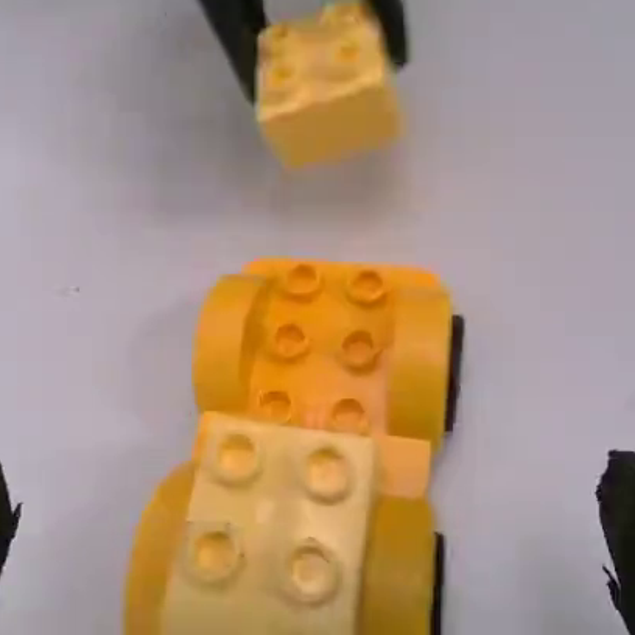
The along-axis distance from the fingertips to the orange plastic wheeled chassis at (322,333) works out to 0.05 m.
